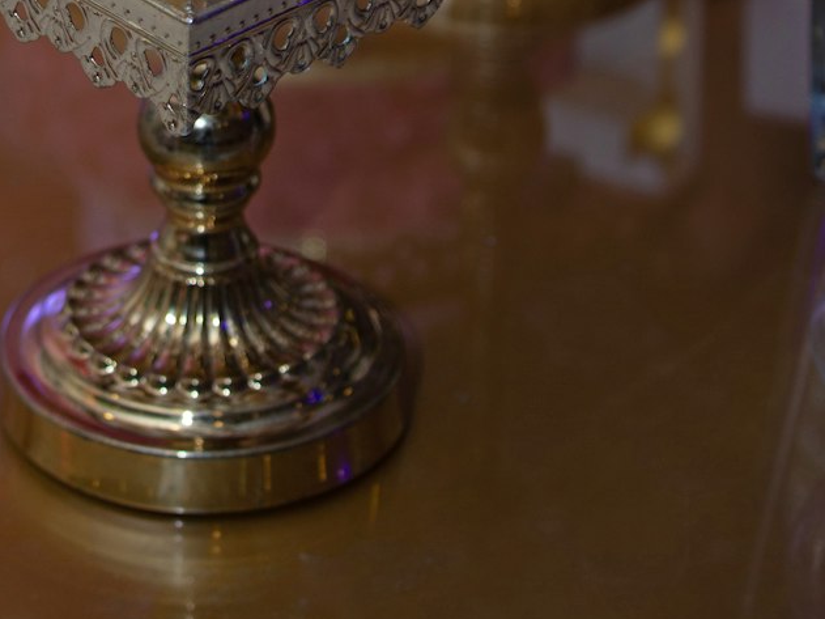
(1) how wide the ornate pedestal base of cake stand at <204, 352> is?
Solution: 11.5 centimeters
(2) Estimate the distance from the camera to the ornate pedestal base of cake stand at <204, 352>.
Solution: 108.4 centimeters
